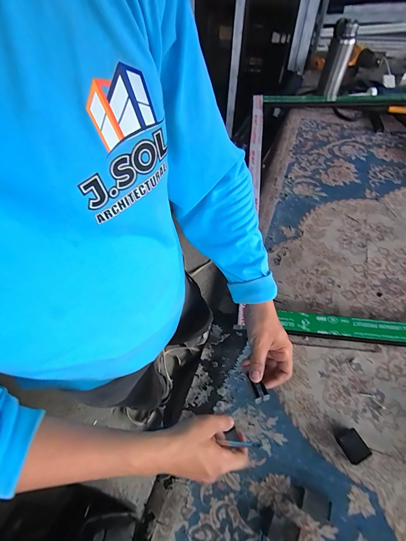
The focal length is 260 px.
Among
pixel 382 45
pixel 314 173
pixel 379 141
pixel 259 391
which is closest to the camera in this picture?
pixel 259 391

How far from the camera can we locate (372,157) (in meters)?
0.882

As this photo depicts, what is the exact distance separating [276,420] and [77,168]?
0.495m

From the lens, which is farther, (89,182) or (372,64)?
(372,64)

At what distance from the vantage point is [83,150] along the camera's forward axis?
7.42 inches

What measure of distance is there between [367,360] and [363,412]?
3.89 inches

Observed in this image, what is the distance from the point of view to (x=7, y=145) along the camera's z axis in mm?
159

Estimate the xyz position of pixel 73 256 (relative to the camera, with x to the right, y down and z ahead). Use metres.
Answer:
(-0.115, -0.013, 0.235)

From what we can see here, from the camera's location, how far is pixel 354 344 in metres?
0.538

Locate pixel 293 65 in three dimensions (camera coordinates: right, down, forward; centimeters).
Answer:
(52.7, -119.3, 153.7)

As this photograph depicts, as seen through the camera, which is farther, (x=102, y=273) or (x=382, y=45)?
(x=382, y=45)

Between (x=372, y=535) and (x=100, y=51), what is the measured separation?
657 millimetres

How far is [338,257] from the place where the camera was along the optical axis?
2.188 feet

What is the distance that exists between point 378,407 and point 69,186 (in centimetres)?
59.1

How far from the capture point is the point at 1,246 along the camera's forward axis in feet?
0.609

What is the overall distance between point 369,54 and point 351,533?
5.451 ft

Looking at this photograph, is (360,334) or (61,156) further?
(360,334)

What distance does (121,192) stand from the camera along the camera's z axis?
9.00 inches

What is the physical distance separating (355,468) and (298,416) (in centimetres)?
10.7

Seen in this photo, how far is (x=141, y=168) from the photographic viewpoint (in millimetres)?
230

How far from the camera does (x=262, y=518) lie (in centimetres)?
40.4

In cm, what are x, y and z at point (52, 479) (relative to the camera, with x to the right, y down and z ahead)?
(-15.3, 21.3, 27.0)

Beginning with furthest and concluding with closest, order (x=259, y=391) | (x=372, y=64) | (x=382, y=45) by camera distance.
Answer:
(x=382, y=45), (x=372, y=64), (x=259, y=391)
